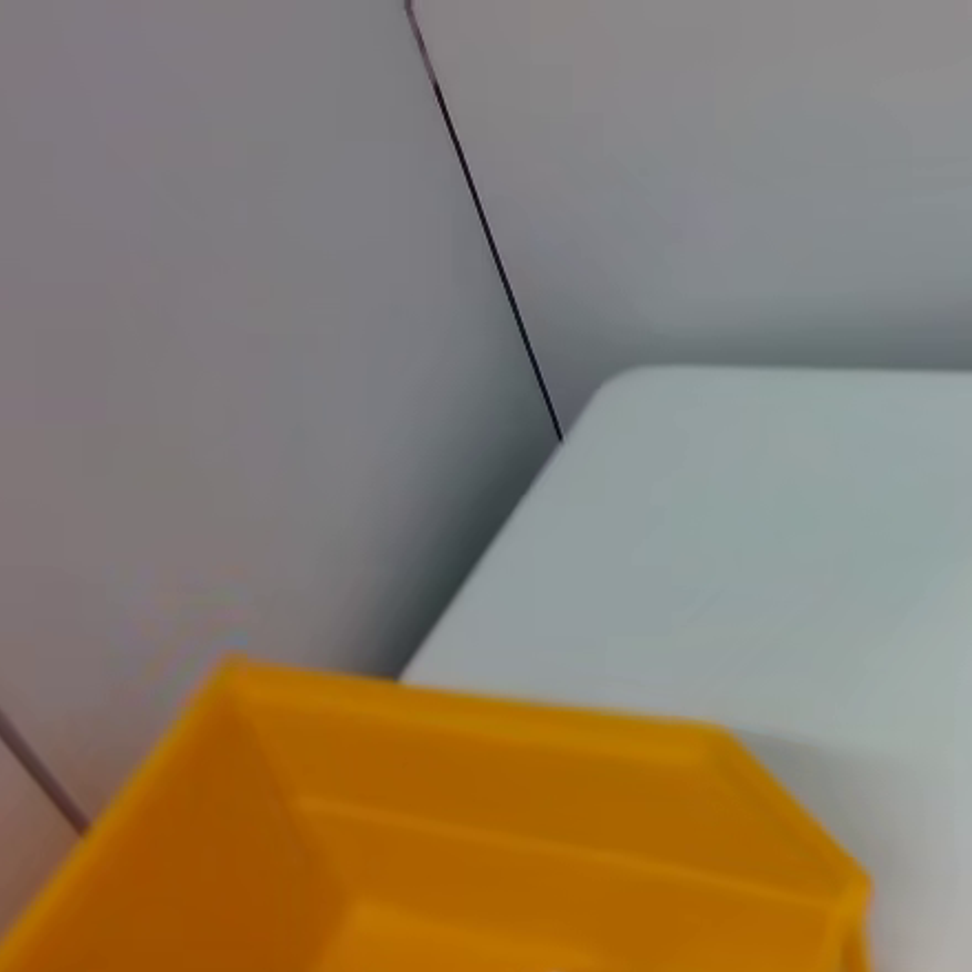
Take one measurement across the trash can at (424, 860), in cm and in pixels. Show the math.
Actual size ~ 23.2 cm
Edge pixels: (67, 860), (853, 860)
Size in pixels = 853 - 67 = 786 px
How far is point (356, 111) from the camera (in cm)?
63.3
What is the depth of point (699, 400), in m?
0.716
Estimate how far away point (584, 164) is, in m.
0.707
